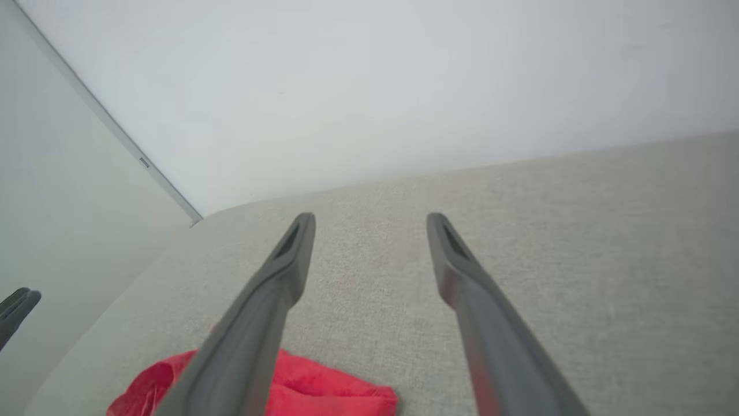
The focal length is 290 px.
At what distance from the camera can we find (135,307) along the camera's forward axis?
45.3cm

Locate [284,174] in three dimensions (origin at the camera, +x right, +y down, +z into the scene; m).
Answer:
(-0.234, -0.082, 0.782)

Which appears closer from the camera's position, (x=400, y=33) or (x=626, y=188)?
(x=626, y=188)

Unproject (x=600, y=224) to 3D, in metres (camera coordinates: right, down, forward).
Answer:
(0.210, 0.018, 0.249)

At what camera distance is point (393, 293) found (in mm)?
273

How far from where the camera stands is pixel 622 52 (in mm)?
387

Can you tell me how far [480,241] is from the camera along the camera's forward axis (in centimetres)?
28.3

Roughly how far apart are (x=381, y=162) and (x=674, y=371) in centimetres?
55.0

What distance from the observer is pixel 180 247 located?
585 millimetres

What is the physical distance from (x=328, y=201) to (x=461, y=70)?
0.319 metres

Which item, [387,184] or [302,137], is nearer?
[387,184]

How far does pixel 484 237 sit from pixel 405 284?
0.094 metres

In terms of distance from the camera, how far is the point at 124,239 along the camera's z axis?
89.2cm

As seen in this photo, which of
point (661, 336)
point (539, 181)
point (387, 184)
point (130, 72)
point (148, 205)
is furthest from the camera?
point (148, 205)

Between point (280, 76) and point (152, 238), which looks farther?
point (152, 238)

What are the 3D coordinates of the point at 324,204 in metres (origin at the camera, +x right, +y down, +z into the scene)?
(-0.077, 0.000, 0.490)

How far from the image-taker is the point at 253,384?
0.186ft

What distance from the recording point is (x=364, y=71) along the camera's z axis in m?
0.528

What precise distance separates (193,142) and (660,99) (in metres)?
1.053

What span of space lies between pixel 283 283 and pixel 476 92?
0.509 metres

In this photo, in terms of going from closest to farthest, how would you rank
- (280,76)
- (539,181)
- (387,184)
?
1. (539,181)
2. (387,184)
3. (280,76)

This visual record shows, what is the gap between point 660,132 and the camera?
0.429 m

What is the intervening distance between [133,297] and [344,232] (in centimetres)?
41.9
